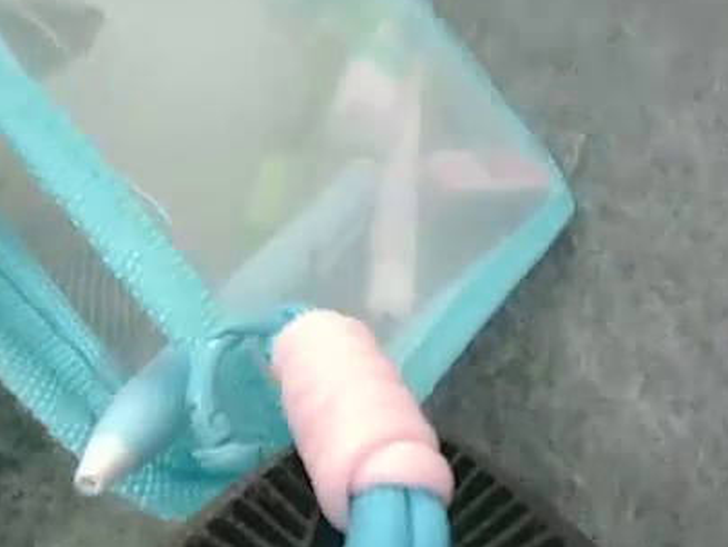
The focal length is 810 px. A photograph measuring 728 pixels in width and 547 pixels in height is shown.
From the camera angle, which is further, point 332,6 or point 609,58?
point 609,58

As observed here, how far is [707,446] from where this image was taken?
10.98 inches

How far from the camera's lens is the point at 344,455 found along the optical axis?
0.347ft

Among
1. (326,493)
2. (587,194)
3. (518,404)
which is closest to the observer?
(326,493)

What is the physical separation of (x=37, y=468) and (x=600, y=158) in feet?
0.727

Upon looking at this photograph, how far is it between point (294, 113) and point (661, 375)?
0.518ft

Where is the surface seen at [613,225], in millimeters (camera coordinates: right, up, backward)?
(94, 18, -303)

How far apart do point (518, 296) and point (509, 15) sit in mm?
117

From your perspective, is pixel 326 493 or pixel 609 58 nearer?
pixel 326 493

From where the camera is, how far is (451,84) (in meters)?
0.301

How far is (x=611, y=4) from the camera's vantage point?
0.337 meters

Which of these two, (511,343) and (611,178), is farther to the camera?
(611,178)

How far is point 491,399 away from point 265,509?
0.176 m

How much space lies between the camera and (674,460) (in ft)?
0.902

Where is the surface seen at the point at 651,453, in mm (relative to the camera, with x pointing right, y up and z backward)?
(100, -63, -275)

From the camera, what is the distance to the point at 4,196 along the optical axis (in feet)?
0.877

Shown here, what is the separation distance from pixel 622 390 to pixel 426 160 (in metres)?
0.107

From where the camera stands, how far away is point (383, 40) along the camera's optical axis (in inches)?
11.63

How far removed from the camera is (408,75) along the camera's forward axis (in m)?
0.291

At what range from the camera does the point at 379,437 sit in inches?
4.20

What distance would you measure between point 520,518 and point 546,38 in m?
0.261

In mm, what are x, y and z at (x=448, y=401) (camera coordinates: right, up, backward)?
(28, -43, -270)

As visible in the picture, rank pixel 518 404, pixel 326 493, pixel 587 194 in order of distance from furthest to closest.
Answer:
1. pixel 587 194
2. pixel 518 404
3. pixel 326 493
